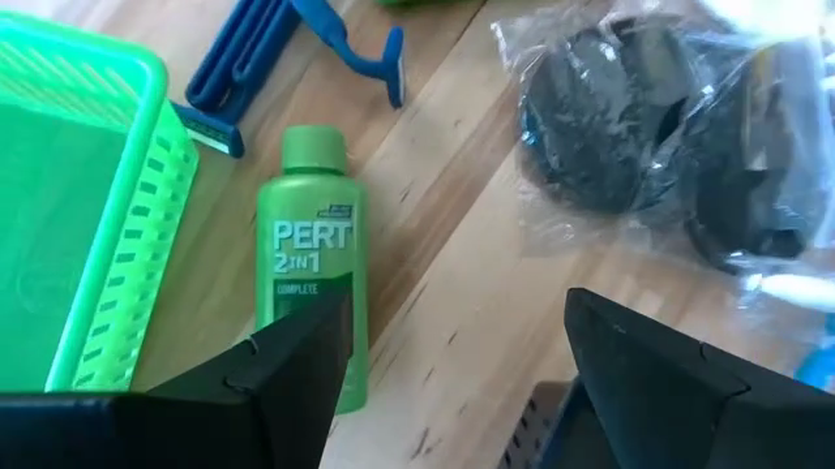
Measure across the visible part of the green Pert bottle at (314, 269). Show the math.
Real span ≈ 3.7 cm
Edge pixels: (256, 269), (367, 269)
Span in the image = 367 − 256 = 111 px
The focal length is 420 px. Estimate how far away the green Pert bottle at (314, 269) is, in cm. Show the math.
Distance from the camera = focal length × real span ÷ span in the image = 420 × 3.7 ÷ 111 = 14.0 cm
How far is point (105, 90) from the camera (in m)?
0.129
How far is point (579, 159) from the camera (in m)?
0.166
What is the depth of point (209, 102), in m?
0.157
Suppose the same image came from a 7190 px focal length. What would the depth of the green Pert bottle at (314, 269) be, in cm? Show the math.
Distance from the camera = focal length × real span ÷ span in the image = 7190 × 3.7 ÷ 111 = 239.7 cm
